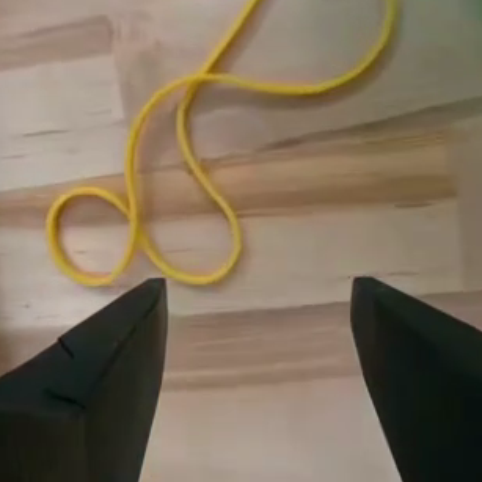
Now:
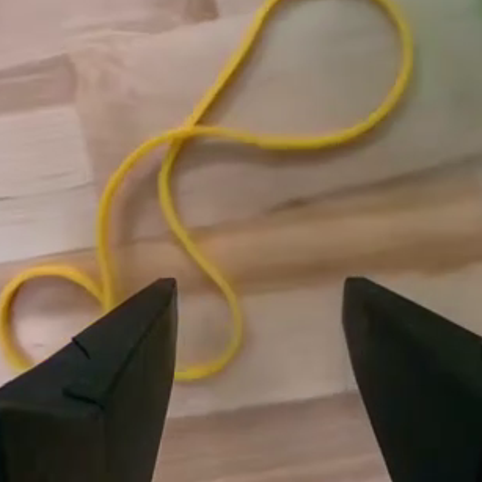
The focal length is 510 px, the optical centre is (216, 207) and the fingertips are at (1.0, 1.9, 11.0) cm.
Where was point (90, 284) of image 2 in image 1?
[119, 203]
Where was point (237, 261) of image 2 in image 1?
[239, 189]
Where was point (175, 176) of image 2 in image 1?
[190, 116]
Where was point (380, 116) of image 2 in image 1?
[363, 68]
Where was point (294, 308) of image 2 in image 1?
[286, 231]
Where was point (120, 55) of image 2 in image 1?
[148, 13]
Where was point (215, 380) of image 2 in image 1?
[218, 286]
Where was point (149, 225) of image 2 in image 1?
[168, 156]
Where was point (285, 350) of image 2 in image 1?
[279, 266]
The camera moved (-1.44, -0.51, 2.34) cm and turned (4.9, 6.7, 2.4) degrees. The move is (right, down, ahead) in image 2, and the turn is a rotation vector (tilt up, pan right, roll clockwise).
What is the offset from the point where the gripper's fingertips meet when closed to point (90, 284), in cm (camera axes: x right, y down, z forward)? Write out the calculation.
Same point in image 1: (119, 203)
Lens distortion: small
With the camera's turn undone = (119, 203) rotated by (-4.9, -6.7, -2.4) degrees = (56, 253)
Shift in x = 56 - 90 = -34 px
Pixels from centre = 56 - 216 = -160 px
Depth = (focal length * move right - pixels from centre * move ahead) / shift = (510 * (-1.44) - (-160) * 2.34) / (-34) = (-734.4 - (-374.4)) / (-34) = -360 / (-34) = 10.6 cm
Right of the camera = (x - centre x) * depth / focal length = (90 - 216) * 10.6 / 510 = -2.6 cm
Down from the camera = (y - centre y) * depth / focal length = (284 - 207) * 10.6 / 510 = 1.6 cm
From the fingertips = (right, down, depth) - fingertips = (-2.6, 1.6, 10.6) - (1.0, 1.9, 11.0) = (-3.6, -0.3, -0.4) cm
Would closing now pinch that exact spot? maybe
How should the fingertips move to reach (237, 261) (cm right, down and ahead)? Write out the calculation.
Same point in image 1: (239, 189)
Lens distortion: small
With the camera's turn undone = (239, 189) rotated by (-4.9, -6.7, -2.4) degrees = (179, 233)
Shift in x = 179 - 237 = -58 px
Pixels from centre = 179 - 216 = -37 px
Depth = (focal length * move right - pixels from centre * move ahead) / shift = (510 * (-1.44) - (-37) * 2.34) / (-58) = (-734.4 - (-86.58)) / (-58) = -647.82 / (-58) = 11.2 cm
Right of the camera = (x - centre x) * depth / focal length = (237 - 216) * 11.2 / 510 = 0.5 cm
Down from the camera = (y - centre y) * depth / focal length = (261 - 207) * 11.2 / 510 = 1.2 cm
From the fingertips = (right, down, depth) - fingertips = (0.5, 1.2, 11.2) - (1.0, 1.9, 11.0) = (-0.5, -0.7, 0.2) cm
Would closing now pinch that exact spot? yes
